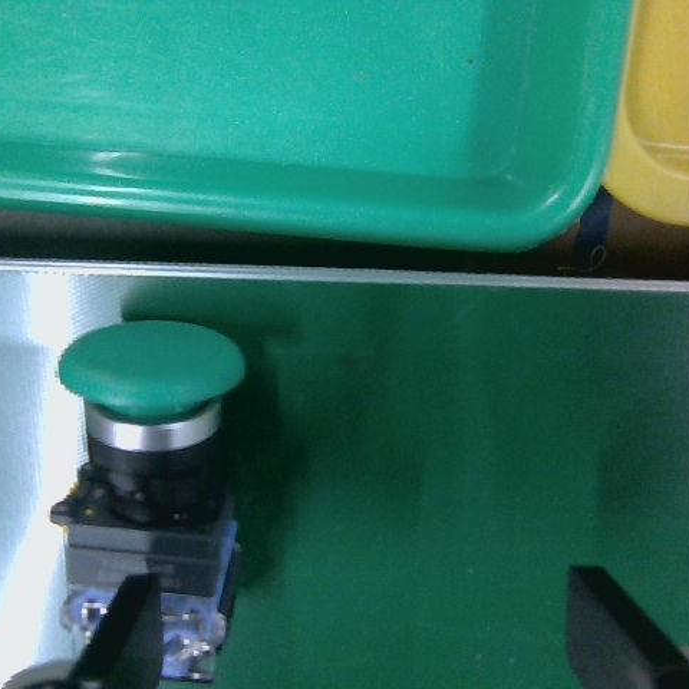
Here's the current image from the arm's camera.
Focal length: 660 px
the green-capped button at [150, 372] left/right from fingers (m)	left by 0.04
